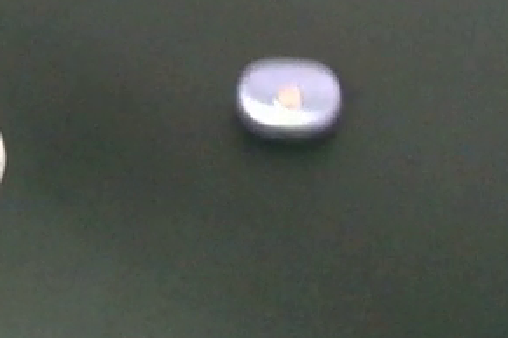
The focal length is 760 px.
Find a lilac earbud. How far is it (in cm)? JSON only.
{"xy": [290, 96], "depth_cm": 43.5}
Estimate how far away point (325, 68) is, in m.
0.476
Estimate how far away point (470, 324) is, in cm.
38.1
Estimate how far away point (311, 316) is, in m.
0.389
